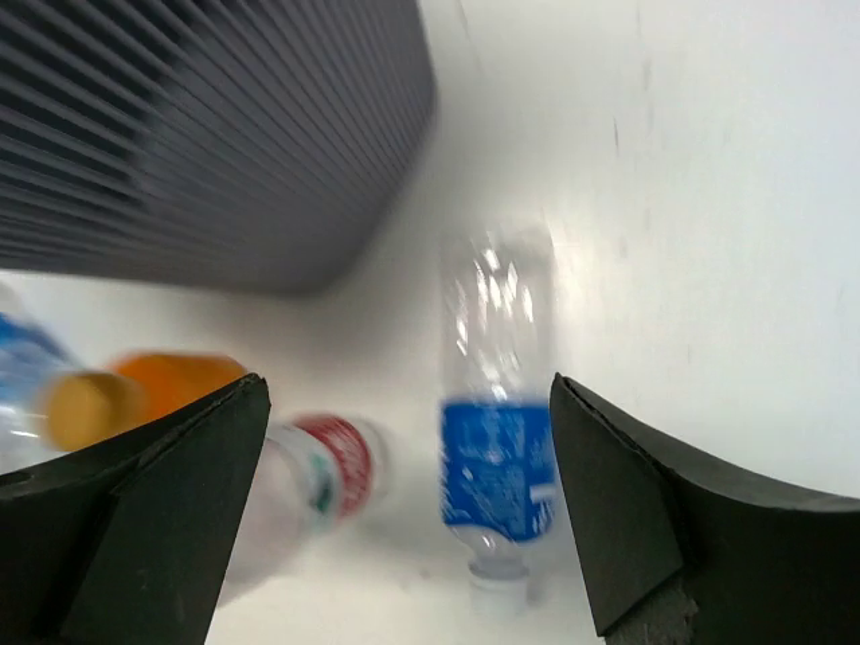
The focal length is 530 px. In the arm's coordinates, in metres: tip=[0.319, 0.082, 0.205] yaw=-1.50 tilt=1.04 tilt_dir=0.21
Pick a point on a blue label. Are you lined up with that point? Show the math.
Blue label: at (497, 446)
Going straight down, the gripper lands at: (473, 395)
Error right in the image ≈ 0.013 m
Error up in the image ≈ -0.025 m
Image right, in the arm's axes = (cos(yaw), sin(yaw)) = (cos(-1.50), sin(-1.50)) = (0.071, -0.997)
Image up, in the arm's axes = (-sin(yaw), cos(yaw)) = (0.997, 0.071)
Move = error right · image right + error up · image up = 0.013 · (0.071, -0.997) + (-0.025) · (0.997, 0.071) = (-0.024, -0.015) m
New position = tip + move = (0.319, 0.082) + (-0.024, -0.015) = (0.295, 0.067) m
Distance to move = √((-0.024)² + (-0.015)²) = 0.028 m
Lined up (within 0.02 m)? 0.028 ≥ 0.02, so no
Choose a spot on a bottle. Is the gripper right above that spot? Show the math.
Bottle: at (500, 484)
Going straight down, the gripper lands at: (473, 395)
Error right in the image ≈ 0.014 m
Error up in the image ≈ -0.044 m
Image right, in the arm's axes = (cos(yaw), sin(yaw)) = (cos(-1.50), sin(-1.50)) = (0.071, -0.997)
Image up, in the arm's axes = (-sin(yaw), cos(yaw)) = (0.997, 0.071)
Move = error right · image right + error up · image up = 0.014 · (0.071, -0.997) + (-0.044) · (0.997, 0.071) = (-0.043, -0.017) m
New position = tip + move = (0.319, 0.082) + (-0.043, -0.017) = (0.276, 0.065) m
Distance to move = √((-0.043)² + (-0.017)²) = 0.046 m
Lined up (within 0.02 m)? 0.046 ≥ 0.02, so no
